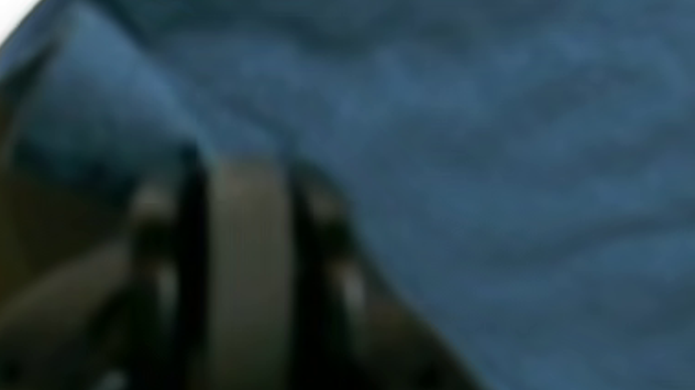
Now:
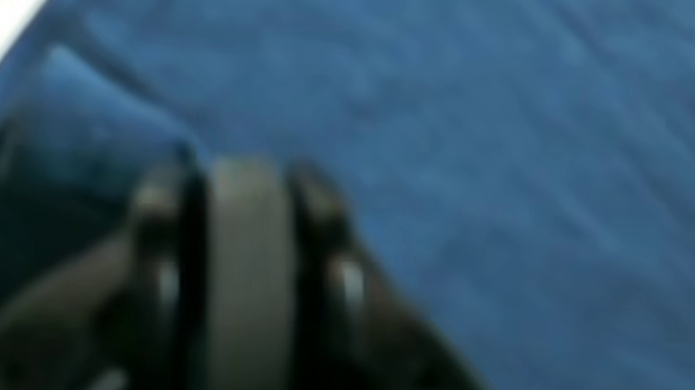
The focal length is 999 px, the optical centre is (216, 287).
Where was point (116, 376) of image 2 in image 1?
on the gripper
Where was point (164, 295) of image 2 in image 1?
on the gripper
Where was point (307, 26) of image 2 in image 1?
out of view
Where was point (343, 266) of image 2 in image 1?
on the gripper
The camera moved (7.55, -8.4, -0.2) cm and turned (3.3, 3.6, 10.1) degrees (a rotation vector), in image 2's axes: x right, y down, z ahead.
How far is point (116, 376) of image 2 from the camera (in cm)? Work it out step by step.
Same point in image 1: it moves with the camera, so can't triangulate
Depth ≈ 8.9 cm
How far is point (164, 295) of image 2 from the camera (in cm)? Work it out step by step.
Same point in image 1: it moves with the camera, so can't triangulate
Depth ≈ 10.1 cm
